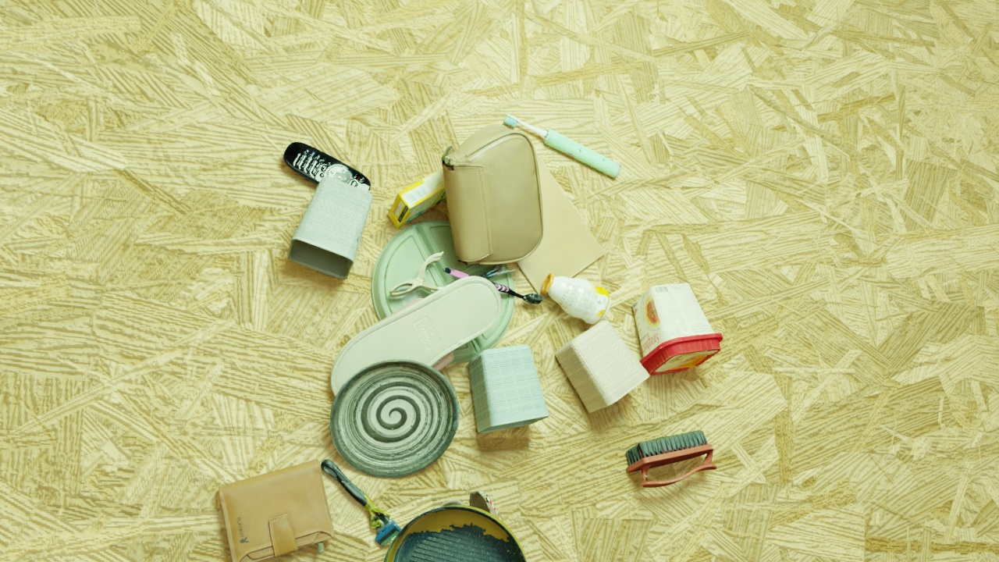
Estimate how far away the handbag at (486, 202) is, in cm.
106.4
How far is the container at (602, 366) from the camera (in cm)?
111.6
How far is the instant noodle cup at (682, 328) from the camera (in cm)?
116.8
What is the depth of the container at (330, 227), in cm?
103.7
